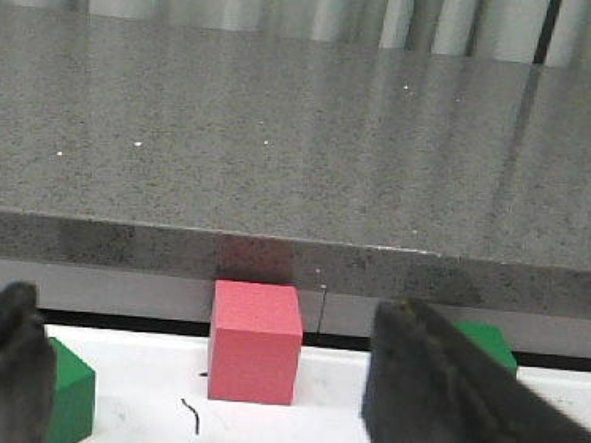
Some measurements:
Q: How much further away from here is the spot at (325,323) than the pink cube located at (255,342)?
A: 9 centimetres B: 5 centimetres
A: A
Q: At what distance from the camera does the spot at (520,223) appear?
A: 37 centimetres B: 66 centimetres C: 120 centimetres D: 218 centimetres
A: B
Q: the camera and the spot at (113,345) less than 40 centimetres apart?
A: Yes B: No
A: B
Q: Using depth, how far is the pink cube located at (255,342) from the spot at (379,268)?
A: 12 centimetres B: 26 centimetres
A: A
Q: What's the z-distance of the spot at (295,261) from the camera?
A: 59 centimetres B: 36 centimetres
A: A
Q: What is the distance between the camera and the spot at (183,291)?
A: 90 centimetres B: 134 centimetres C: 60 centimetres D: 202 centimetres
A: C
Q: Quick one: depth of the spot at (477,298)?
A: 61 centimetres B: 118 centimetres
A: A
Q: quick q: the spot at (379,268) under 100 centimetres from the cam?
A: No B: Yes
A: B
